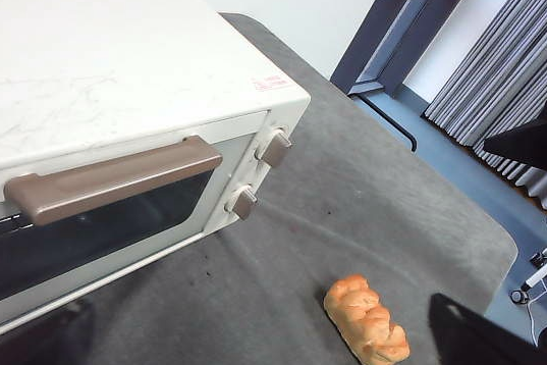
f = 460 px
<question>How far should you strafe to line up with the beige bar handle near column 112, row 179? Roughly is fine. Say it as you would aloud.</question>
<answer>Left: eight centimetres</answer>
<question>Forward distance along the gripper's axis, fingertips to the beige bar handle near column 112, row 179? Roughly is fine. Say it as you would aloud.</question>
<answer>Fourteen centimetres</answer>
